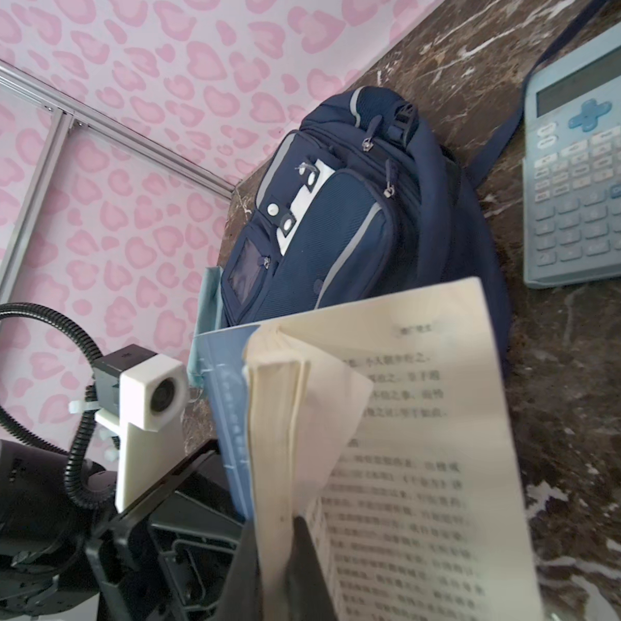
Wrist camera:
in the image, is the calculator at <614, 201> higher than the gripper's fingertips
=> Yes.
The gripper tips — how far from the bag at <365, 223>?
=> The gap is 257 millimeters.
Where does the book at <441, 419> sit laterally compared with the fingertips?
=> 42 millimeters to the right to line up with the book at <441, 419>.
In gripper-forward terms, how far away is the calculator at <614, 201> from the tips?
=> It's 151 millimeters.
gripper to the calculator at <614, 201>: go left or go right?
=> That's right.
